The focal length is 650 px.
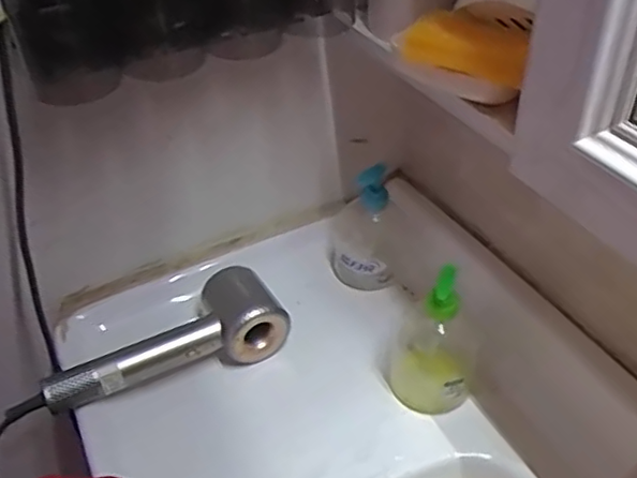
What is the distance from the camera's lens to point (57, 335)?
72.1 cm

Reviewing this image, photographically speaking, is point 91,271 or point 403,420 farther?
point 91,271

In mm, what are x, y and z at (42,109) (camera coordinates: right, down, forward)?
(-228, -107, 533)

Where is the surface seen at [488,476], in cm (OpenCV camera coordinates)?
(16.6, 23.2, 63.0)

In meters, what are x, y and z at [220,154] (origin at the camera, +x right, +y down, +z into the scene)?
(-0.106, -0.091, 0.699)

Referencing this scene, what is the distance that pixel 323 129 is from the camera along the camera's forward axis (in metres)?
0.75

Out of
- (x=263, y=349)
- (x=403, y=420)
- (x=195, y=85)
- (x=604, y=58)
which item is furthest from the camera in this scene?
(x=263, y=349)

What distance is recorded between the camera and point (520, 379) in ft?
2.32

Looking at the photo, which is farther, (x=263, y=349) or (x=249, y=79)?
(x=263, y=349)

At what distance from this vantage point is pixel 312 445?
0.64 m

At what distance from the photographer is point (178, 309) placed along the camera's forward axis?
2.561ft

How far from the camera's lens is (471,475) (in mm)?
634

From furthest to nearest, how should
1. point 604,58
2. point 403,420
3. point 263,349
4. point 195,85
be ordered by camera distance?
1. point 263,349
2. point 403,420
3. point 195,85
4. point 604,58

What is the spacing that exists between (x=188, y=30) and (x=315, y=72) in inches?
5.25

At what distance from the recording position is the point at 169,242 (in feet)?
2.54

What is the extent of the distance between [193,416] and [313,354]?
0.478 feet

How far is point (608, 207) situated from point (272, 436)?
39.2 cm

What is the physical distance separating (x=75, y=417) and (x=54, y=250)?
197 millimetres

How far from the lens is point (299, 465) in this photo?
0.63 meters

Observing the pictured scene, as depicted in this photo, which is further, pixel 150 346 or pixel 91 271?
pixel 91 271

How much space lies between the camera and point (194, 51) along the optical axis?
0.59 metres

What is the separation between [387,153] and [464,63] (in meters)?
0.39

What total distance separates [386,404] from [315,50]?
0.36 m
